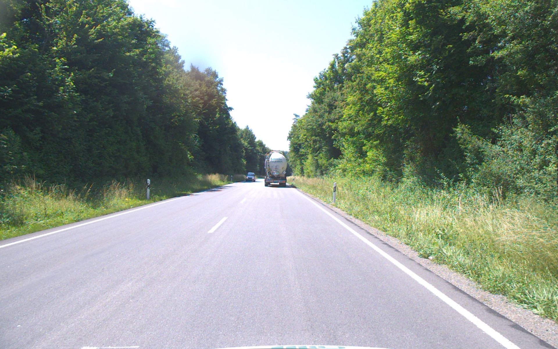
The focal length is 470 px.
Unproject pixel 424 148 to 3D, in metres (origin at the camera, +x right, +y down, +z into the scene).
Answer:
(7.92, -1.25, 26.43)

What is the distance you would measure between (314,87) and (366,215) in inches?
1818

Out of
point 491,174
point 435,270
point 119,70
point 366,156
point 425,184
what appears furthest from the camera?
point 366,156

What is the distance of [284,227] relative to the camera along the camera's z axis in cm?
1314

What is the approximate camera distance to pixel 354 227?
44.1 ft

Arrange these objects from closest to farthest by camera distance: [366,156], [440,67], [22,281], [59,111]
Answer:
[22,281], [440,67], [59,111], [366,156]

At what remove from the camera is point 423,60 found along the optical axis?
60.4 ft

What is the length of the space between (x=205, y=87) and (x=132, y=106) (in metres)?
46.1

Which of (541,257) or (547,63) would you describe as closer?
(541,257)

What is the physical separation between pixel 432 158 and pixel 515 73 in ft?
19.7

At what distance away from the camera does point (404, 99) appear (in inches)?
785

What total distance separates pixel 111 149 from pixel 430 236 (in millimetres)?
23416

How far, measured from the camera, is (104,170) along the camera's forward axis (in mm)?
28748

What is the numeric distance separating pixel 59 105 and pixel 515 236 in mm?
22461

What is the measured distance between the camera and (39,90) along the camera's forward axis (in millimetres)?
22538

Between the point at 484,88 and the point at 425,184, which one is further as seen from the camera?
the point at 425,184

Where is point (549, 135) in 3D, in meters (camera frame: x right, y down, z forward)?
(7.43, -0.95, 13.13)

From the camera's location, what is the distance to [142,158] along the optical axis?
36.4 meters

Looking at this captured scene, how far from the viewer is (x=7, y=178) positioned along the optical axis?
17.9 metres

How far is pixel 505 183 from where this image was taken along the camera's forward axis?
1451 centimetres

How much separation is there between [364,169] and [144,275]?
30229mm

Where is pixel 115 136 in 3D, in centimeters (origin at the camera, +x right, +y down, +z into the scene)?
(-1108, -223, 3092)

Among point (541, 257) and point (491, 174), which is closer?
point (541, 257)
